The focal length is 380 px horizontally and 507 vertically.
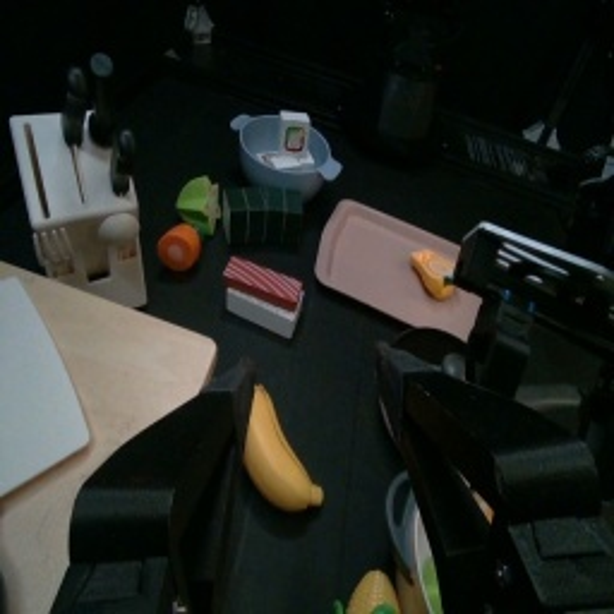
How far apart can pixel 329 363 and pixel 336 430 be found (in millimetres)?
62

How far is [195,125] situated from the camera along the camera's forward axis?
24.67 inches

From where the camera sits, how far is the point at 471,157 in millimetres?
747

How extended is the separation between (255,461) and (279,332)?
0.434 feet

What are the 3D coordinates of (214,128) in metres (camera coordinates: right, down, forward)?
(-0.158, -0.230, 0.634)

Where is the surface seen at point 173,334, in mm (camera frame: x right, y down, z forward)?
(-82, 11, 229)

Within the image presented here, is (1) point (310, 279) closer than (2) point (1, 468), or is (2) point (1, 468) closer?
(2) point (1, 468)

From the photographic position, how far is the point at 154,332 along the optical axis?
0.748 ft

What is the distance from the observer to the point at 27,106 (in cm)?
47.3

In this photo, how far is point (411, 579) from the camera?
235mm

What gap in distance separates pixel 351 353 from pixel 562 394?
209mm

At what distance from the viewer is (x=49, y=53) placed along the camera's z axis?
0.486 m

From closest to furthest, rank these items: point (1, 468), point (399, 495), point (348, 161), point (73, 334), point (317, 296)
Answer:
point (1, 468)
point (73, 334)
point (399, 495)
point (317, 296)
point (348, 161)

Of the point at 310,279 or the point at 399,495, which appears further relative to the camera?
the point at 310,279

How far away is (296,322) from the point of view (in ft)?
1.354

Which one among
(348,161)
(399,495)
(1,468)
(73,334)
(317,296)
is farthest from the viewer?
(348,161)

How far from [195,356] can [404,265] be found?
0.365 metres

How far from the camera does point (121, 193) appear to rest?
1.067 feet

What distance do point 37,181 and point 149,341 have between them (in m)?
0.187

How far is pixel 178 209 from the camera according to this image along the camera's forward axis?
0.471 m

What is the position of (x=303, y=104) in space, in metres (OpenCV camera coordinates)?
(-0.010, -0.304, 0.738)

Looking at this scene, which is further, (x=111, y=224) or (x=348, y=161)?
(x=348, y=161)

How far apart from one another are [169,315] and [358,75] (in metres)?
0.674
